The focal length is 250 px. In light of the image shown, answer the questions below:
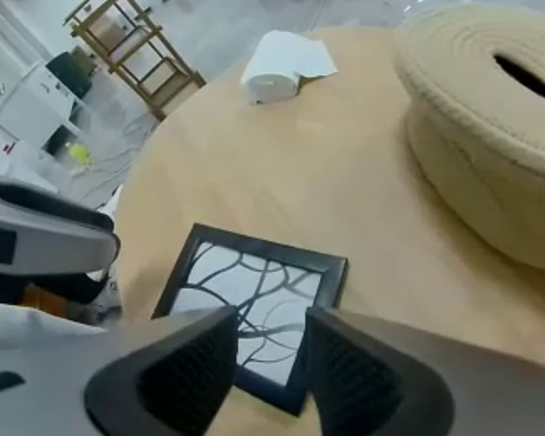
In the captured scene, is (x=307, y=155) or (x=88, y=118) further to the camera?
(x=88, y=118)

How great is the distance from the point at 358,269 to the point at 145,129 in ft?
5.30

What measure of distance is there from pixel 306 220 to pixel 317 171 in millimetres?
50

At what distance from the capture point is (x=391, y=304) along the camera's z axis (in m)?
0.16

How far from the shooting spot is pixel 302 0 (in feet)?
4.82

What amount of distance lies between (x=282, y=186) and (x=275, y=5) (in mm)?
2149

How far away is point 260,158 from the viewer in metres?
0.27

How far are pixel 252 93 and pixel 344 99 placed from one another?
12.1 cm

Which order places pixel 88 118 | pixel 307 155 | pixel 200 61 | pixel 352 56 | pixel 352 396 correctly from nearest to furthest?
pixel 352 396, pixel 307 155, pixel 352 56, pixel 200 61, pixel 88 118

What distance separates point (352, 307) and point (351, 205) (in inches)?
3.22

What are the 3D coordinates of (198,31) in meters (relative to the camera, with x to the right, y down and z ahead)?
(-0.742, -1.842, 2.039)

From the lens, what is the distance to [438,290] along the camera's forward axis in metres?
0.15

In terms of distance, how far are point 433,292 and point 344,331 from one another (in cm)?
11.4

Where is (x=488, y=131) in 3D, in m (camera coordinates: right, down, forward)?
(0.096, -0.035, 0.087)

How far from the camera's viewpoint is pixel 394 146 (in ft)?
0.69

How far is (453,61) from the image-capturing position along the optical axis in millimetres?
117

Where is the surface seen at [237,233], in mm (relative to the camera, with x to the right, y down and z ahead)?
(-31, 14, 223)

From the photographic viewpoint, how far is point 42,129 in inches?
70.81

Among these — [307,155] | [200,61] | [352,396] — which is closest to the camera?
[352,396]

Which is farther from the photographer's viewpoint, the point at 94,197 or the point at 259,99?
the point at 94,197

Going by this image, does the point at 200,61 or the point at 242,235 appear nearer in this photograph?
the point at 242,235

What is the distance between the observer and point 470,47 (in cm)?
12.0

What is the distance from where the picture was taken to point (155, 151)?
362 mm
